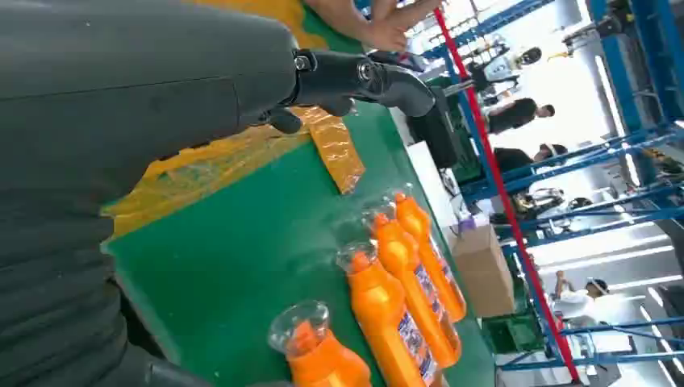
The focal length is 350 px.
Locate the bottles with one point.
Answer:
[396,306]

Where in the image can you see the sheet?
[242,153]

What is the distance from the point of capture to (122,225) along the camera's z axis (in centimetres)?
25.0
